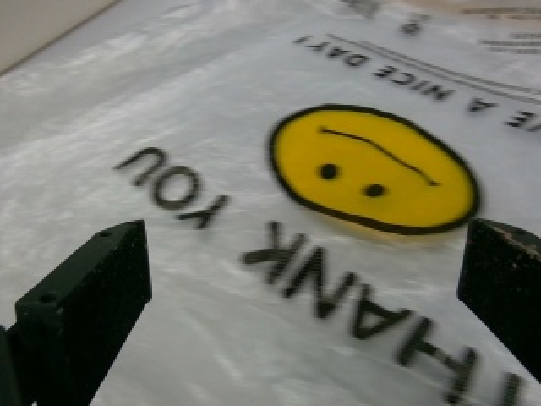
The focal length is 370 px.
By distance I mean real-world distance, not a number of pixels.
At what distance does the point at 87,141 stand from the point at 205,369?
159 millimetres

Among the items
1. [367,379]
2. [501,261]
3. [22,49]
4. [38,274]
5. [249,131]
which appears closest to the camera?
[501,261]

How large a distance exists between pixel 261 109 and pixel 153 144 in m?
0.07

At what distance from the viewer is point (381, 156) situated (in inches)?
8.06

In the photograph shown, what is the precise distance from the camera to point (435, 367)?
0.14 meters

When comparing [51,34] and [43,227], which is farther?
[51,34]

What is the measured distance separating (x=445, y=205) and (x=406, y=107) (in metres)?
0.08

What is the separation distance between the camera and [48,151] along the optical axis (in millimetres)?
222

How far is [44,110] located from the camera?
9.72 inches

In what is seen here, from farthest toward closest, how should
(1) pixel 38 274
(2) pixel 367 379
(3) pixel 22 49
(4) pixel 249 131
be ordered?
1. (3) pixel 22 49
2. (4) pixel 249 131
3. (1) pixel 38 274
4. (2) pixel 367 379

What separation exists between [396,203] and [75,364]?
16.0 cm

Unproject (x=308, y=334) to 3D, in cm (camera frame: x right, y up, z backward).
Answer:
(1.5, -5.3, -14.8)

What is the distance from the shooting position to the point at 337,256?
16.9cm

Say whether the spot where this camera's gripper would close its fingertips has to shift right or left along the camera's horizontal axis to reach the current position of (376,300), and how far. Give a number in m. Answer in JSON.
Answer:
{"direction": "right", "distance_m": 0.037}

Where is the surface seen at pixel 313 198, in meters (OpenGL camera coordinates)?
(0.022, 0.002, -0.190)

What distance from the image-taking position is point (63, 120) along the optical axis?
9.41 inches

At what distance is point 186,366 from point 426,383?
9.2cm

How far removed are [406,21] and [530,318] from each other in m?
0.28

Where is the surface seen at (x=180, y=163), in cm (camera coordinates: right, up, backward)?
(-5.2, 2.3, -21.0)

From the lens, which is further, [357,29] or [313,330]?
[357,29]

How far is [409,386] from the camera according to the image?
0.14m

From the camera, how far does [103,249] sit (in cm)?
7.4

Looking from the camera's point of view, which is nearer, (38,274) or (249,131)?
(38,274)

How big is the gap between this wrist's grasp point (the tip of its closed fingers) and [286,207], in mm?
76

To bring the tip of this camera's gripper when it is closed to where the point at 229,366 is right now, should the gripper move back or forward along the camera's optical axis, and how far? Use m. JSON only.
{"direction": "forward", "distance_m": 0.031}

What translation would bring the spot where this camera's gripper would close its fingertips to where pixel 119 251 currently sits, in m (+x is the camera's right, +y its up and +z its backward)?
(-0.039, -0.004, 0.036)

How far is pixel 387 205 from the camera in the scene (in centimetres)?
18.5
